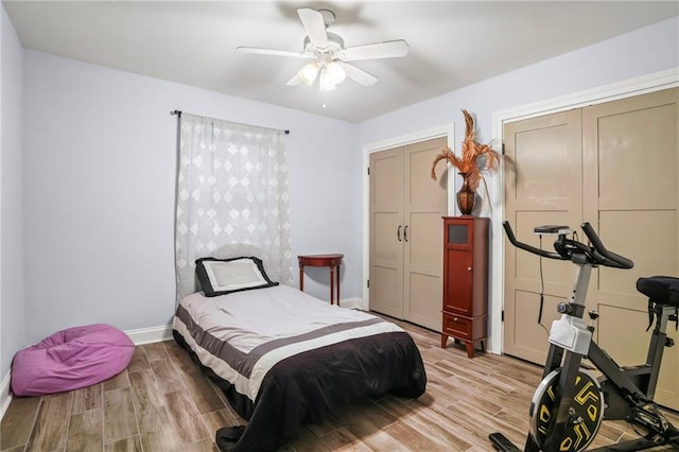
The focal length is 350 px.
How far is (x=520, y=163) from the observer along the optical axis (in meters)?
3.15

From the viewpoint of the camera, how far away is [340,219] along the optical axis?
4.84 m

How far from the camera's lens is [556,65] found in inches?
114

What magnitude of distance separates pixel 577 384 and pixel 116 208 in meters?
3.73

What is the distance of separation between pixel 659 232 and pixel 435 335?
2.14 meters

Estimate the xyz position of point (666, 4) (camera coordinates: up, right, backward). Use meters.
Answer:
(1.39, 2.05, -2.20)

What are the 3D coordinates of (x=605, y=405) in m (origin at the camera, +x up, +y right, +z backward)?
(-0.93, 1.37, -1.81)

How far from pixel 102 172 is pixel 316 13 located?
8.23 feet

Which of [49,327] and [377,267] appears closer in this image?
[49,327]

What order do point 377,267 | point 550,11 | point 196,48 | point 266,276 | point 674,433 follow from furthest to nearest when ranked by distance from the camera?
point 377,267
point 266,276
point 196,48
point 550,11
point 674,433

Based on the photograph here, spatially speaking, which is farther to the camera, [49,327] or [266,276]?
[266,276]

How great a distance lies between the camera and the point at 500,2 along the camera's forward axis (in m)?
2.22

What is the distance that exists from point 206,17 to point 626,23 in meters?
2.89

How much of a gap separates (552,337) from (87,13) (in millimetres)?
3501

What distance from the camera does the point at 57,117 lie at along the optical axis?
3.02m

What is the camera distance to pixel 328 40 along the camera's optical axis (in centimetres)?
240

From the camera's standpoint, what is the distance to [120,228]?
10.8 ft

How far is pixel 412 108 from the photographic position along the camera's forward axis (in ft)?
13.6

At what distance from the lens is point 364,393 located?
2178 millimetres

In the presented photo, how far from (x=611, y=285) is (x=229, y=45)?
3.45 metres

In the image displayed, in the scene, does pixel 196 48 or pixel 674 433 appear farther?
pixel 196 48

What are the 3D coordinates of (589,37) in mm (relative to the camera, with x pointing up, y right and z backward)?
(1392, 1847, -2588)

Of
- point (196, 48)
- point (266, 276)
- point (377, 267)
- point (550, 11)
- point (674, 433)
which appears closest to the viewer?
point (674, 433)
